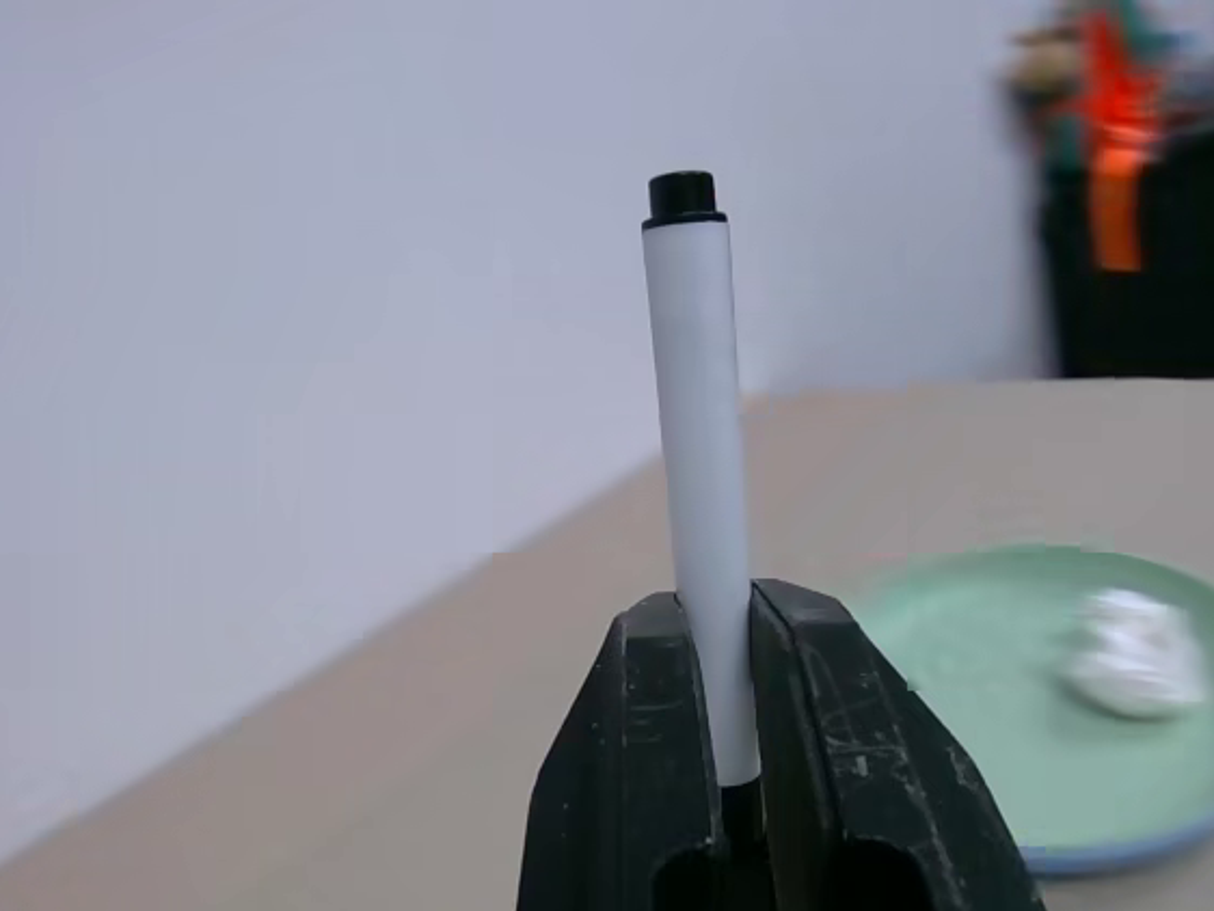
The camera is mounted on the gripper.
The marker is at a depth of 0.084 metres.
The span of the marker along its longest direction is 0.065 metres.
